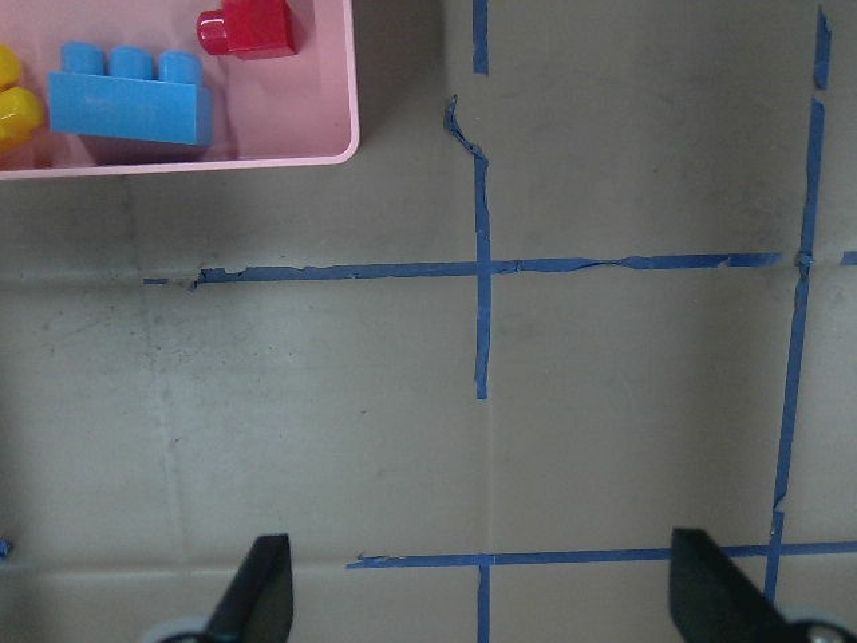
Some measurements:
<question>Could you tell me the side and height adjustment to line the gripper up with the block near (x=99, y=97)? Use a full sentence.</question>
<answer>For a straight-on approach to the block near (x=99, y=97), shift the end effector 225 millimeters left and 174 millimeters up.</answer>
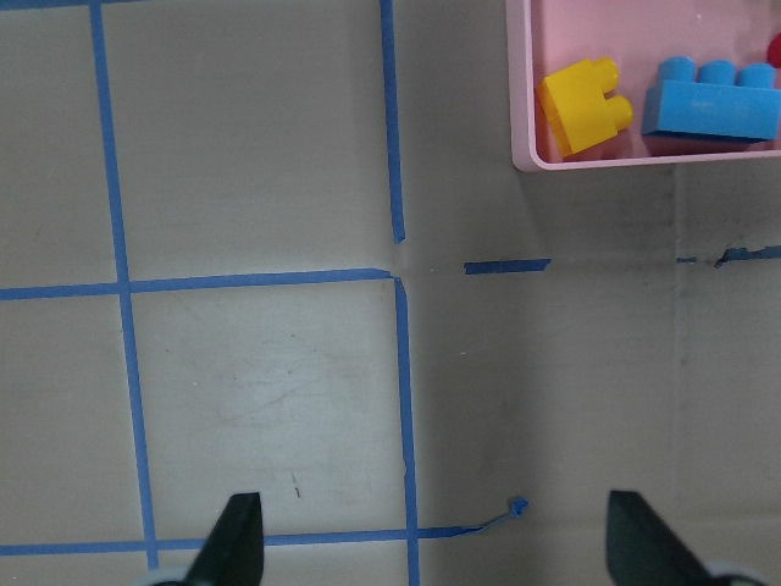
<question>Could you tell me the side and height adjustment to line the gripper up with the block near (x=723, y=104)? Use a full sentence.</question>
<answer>For a straight-on approach to the block near (x=723, y=104), shift the end effector 239 millimeters right and 172 millimeters up.</answer>
